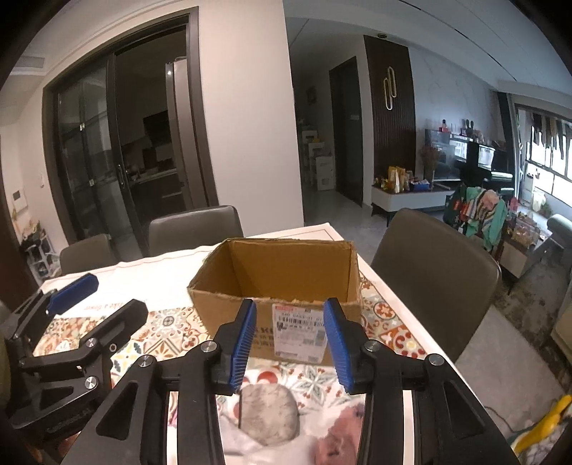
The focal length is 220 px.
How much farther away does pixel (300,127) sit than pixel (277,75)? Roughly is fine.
~260 cm
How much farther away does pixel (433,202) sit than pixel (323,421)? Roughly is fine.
~204 cm
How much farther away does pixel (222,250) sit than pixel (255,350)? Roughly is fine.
~6 cm
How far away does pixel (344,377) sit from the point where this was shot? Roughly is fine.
~7 cm
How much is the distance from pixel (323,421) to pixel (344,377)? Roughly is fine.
~25 cm
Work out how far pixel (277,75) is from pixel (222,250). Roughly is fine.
~135 cm
